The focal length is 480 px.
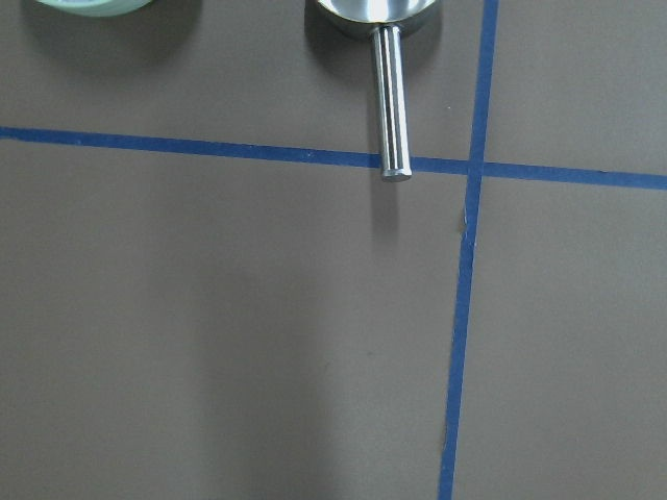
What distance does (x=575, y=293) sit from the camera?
0.340 m

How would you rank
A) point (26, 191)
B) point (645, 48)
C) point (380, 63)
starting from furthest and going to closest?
point (26, 191) > point (645, 48) > point (380, 63)

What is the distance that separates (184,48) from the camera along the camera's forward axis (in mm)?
349

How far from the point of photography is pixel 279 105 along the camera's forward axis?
34.7 centimetres

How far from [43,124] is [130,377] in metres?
0.199

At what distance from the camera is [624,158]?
0.336 metres

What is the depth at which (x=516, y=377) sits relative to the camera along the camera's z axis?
343 mm

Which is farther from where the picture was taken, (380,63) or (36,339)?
(36,339)

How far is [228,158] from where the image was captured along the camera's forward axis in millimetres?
350

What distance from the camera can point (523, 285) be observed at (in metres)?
0.342

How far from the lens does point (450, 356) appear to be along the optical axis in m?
0.345

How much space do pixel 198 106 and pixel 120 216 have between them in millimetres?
99

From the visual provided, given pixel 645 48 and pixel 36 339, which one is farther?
pixel 36 339

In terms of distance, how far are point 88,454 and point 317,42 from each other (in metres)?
0.349

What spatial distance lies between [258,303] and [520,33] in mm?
267

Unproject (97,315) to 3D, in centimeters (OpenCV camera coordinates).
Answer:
(-17.6, 5.0, 35.8)

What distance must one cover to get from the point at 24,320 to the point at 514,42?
1.348 feet

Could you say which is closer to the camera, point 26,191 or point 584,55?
point 584,55

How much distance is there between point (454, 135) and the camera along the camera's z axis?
341 millimetres

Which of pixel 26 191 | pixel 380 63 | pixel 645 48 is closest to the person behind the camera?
pixel 380 63

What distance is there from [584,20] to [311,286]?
0.879 ft

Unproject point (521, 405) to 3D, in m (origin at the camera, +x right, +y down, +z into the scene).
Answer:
(0.133, 0.112, 0.344)

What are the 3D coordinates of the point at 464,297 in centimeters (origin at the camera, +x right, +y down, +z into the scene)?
(9.2, 3.5, 34.4)
